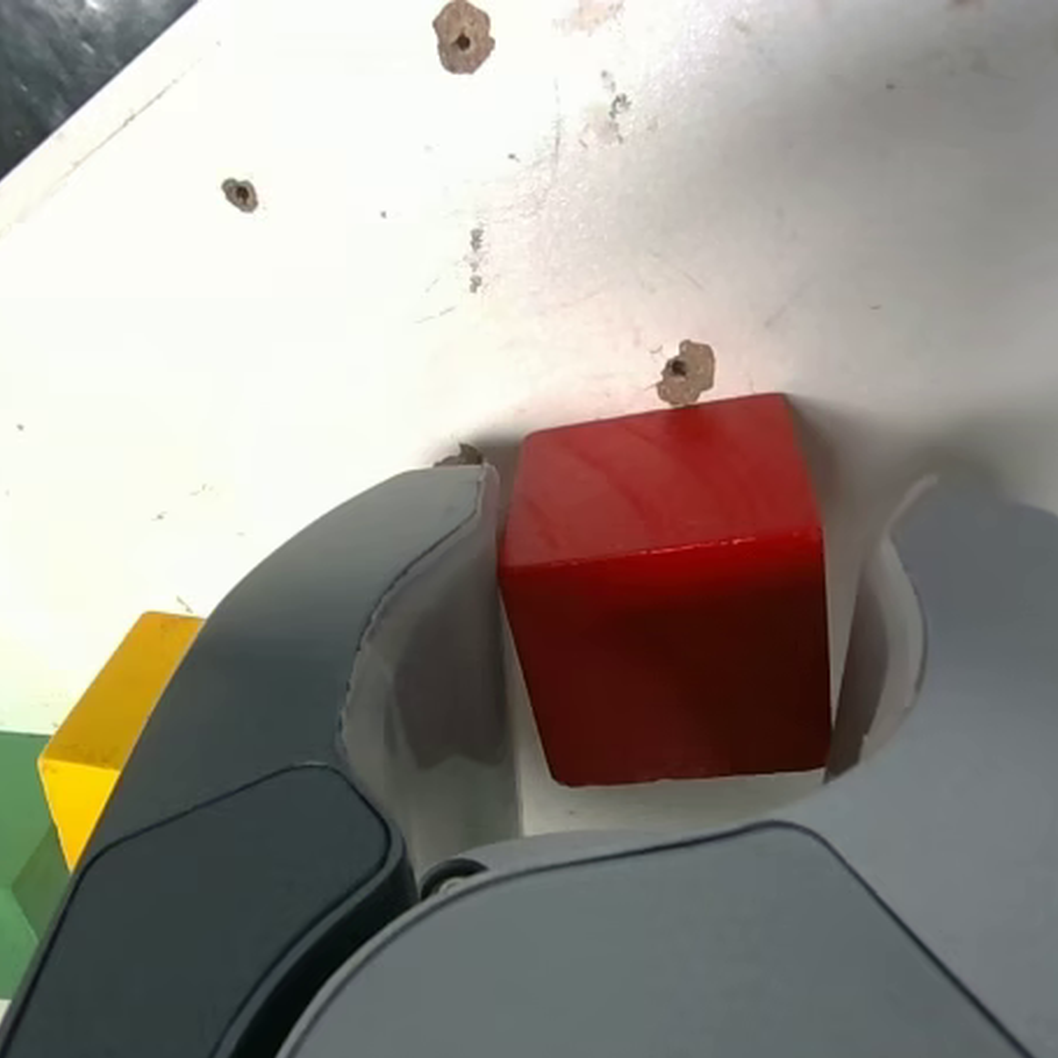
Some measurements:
**Question:** To swap the places of the red cube at (x=663, y=568) and the yellow cube at (x=84, y=756), which way in the image must the yellow cube at (x=84, y=756) move, left or right?
**Answer:** right

**Question:** If a crop box centered on the yellow cube at (x=84, y=756) were slid until it was centered on the red cube at (x=663, y=568), would it slide right or left?
**Answer:** right

